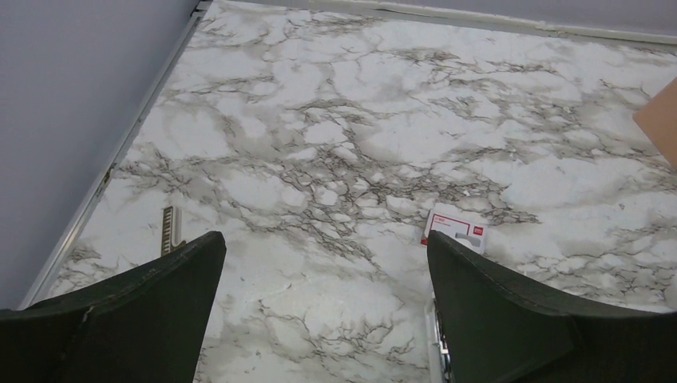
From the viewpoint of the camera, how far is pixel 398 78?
51.5 cm

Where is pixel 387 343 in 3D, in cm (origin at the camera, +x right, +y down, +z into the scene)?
(4.8, 15.4, 35.8)

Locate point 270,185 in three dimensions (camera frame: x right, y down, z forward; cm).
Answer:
(-9.2, -1.3, 44.5)

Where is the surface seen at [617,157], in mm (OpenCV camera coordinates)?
(358, -49, 444)

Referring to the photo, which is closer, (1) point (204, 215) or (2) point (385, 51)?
(1) point (204, 215)

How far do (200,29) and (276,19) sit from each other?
0.13 m

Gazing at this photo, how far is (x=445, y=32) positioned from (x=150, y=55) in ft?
1.58

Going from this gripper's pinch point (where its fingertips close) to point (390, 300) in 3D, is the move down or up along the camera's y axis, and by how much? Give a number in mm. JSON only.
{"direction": "down", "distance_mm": 96}

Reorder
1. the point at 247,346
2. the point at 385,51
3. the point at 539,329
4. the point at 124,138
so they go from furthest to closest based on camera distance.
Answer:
the point at 385,51 > the point at 124,138 > the point at 247,346 > the point at 539,329

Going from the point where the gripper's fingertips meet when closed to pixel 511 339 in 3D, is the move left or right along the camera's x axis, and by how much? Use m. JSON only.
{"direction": "right", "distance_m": 0.046}

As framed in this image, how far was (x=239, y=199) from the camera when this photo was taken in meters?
0.44

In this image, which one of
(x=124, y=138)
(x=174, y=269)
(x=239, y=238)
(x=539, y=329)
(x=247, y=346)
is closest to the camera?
(x=539, y=329)

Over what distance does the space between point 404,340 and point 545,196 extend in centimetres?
24.7

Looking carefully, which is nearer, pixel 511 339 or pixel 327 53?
pixel 511 339

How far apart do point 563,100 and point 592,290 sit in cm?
26.8

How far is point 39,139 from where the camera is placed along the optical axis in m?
0.41

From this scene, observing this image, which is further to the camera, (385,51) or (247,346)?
(385,51)

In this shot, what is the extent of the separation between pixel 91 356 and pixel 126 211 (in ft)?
1.41

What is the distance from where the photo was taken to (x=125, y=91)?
0.53 metres

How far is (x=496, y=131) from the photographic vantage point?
468 millimetres

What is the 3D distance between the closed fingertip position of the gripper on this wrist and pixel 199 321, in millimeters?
57

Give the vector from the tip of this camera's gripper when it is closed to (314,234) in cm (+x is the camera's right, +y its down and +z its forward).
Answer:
(-2.6, 2.7, 26.4)

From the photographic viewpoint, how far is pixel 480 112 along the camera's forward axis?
1.583 ft

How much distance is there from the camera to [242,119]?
492 millimetres

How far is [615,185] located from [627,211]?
0.114 feet

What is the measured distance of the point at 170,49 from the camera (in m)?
0.60

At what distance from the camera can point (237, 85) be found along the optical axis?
521 mm
